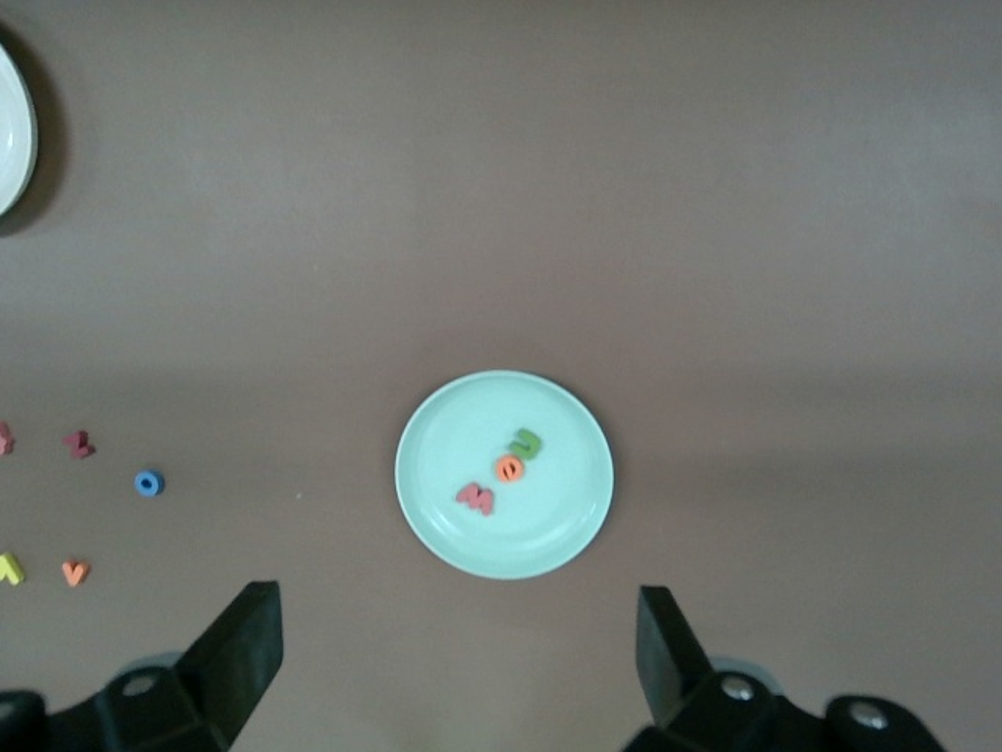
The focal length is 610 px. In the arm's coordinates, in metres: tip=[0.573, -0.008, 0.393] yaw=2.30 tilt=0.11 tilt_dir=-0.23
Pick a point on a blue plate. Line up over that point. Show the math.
Blue plate: pixel (548, 516)
Spot straight below the gripper: (527, 366)
Gap right in the image ≈ 0.019 m
Gap up in the image ≈ -0.143 m
Image right, in the arm's axes = (cos(yaw), sin(yaw)) = (cos(2.30), sin(2.30)) = (-0.666, 0.746)
Image up, in the arm's axes = (-sin(yaw), cos(yaw)) = (-0.746, -0.666)
Move = gap right × image right + gap up × image up = 0.019 × (-0.666, 0.746) + (-0.143) × (-0.746, -0.666) = (0.094, 0.109) m
Target = tip + move = (0.573, -0.008) + (0.094, 0.109) = (0.667, 0.101) m
Length of the move = √(0.094² + 0.109²) = 0.144 m
Lined up before the move (within 0.02 m)? 0.144 ≥ 0.02, so no
